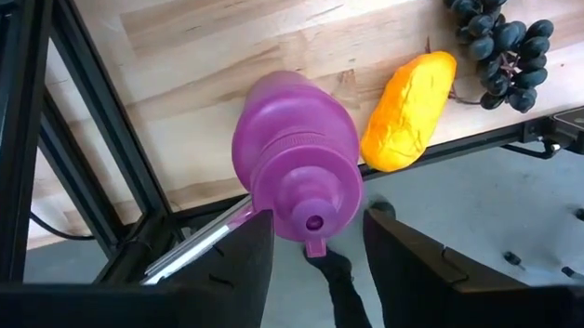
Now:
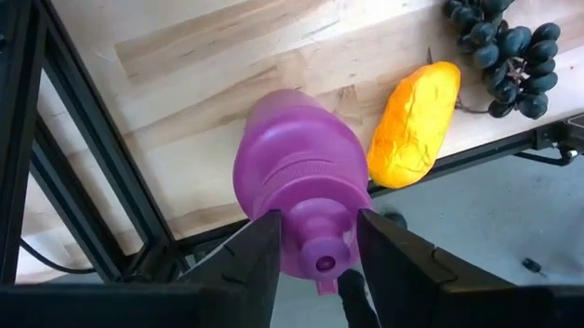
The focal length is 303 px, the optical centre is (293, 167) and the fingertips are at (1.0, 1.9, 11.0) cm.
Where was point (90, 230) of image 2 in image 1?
[91, 200]
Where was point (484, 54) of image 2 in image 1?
[479, 46]
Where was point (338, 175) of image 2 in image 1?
[331, 146]
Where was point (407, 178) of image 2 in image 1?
[399, 162]
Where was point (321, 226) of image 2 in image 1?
[312, 190]
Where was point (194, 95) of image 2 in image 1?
[197, 70]
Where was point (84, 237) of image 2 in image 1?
[85, 206]
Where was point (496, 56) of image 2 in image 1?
[491, 48]
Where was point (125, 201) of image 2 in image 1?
[126, 172]
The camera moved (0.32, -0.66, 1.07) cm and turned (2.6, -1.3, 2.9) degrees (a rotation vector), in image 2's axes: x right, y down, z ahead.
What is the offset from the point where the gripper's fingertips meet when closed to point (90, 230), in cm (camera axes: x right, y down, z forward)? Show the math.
Match in image 1: (91, 200)
Lens distortion: small, but the shift is too small to rely on once the turn is undone
Estimated depth ≈ 27.8 cm
Right of the camera ≈ -18.9 cm
Down from the camera ≈ 5.9 cm
From the fingertips = (right, down, depth) - fingertips = (-18.9, 5.9, 27.8) - (1.0, 1.9, 11.0) = (-19.9, 4.0, 16.8) cm
Between the fingers? no
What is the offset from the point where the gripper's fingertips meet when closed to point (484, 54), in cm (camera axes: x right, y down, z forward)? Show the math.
Match in image 1: (479, 46)
Lens distortion: small
Without the rotation = (479, 46) rotated by (-2.6, 1.3, -2.9) degrees = (479, 51)
Disparity in x = 479 - 484 = -5 px, too small to triangulate
Estimated depth ≈ 22.3 cm
Right of the camera ≈ 14.2 cm
Down from the camera ≈ -8.5 cm
From the fingertips = (right, down, depth) - fingertips = (14.2, -8.5, 22.3) - (1.0, 1.9, 11.0) = (13.2, -10.4, 11.3) cm
Between the fingers? no
